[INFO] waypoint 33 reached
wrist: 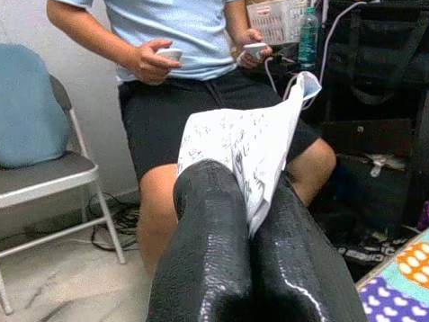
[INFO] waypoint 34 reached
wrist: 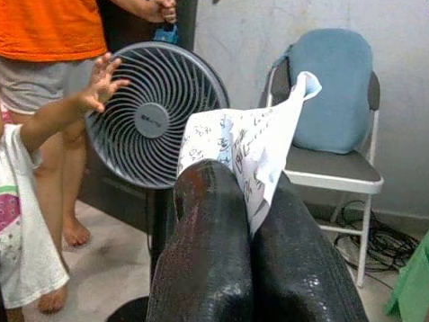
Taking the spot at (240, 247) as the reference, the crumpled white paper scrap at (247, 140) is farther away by 2 cm.
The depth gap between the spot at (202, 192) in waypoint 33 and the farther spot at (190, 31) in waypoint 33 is 87 cm.
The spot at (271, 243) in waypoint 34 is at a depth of 6 cm.
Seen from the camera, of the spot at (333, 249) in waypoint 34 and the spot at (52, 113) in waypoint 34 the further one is the spot at (52, 113) in waypoint 34.
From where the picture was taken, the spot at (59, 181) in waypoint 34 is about 106 cm away.
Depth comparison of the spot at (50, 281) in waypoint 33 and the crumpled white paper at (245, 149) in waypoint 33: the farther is the spot at (50, 281) in waypoint 33.
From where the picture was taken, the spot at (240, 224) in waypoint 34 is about 6 cm away.
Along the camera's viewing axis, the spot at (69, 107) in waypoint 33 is 139 cm out.
